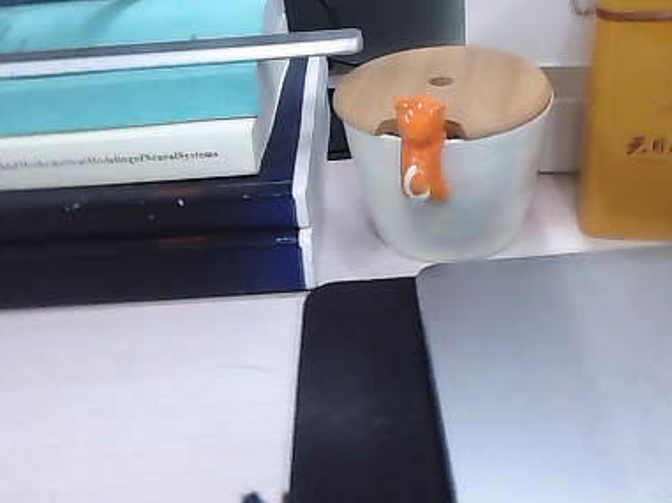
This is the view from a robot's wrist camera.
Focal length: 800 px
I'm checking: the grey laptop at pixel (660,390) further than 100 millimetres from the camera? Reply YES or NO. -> YES
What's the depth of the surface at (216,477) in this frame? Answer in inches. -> I'd say 11.7 inches.
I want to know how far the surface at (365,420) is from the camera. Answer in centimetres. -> Maybe 30.9 centimetres.
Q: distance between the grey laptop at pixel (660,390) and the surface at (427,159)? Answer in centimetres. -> It comes to 12.9 centimetres.
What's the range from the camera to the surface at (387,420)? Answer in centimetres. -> Roughly 30.8 centimetres from the viewpoint.
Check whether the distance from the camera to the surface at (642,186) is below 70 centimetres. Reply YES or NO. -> YES
